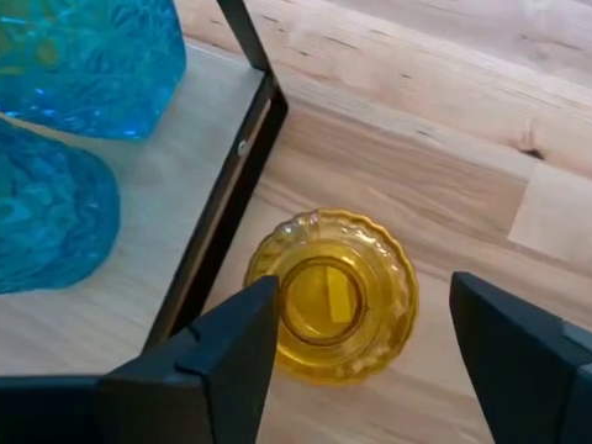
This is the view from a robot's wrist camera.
From this vantage point, how far off is the surface at <136, 249>?
Answer: It's 182 mm away.
Distance of the surface at <439, 188> relative to the surface at <193, 21>?
Answer: Somewhere around 171 mm.
How far from the camera would you say the surface at <193, 21> is?
Answer: Looks like 239 mm.
Length of the straight line joining the surface at <553, 223> and the surface at <415, 148>?
Answer: 80 mm or so.
